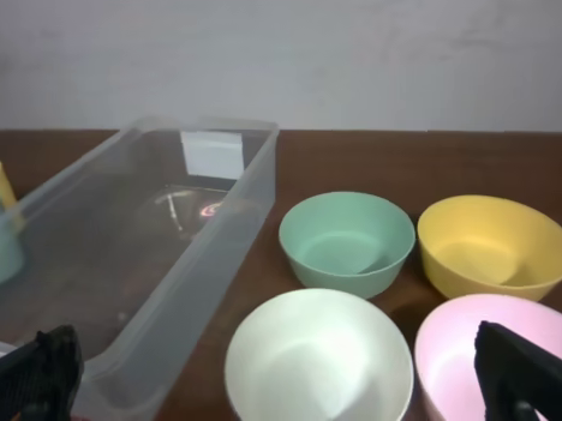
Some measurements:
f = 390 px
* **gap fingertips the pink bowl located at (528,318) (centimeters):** 25.6
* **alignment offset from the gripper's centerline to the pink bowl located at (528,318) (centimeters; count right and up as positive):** (+18.0, -11.4)
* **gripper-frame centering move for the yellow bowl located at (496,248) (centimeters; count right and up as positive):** (+21.7, -12.4)
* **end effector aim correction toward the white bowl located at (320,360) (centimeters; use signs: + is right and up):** (+3.7, -16.2)
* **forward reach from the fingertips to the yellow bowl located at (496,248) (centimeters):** 25.3
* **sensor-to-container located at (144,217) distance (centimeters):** 48.2
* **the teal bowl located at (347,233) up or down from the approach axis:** down
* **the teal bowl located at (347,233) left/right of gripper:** right
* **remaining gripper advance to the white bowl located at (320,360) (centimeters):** 15.0
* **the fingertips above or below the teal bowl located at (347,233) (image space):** below
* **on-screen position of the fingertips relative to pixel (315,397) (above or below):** above
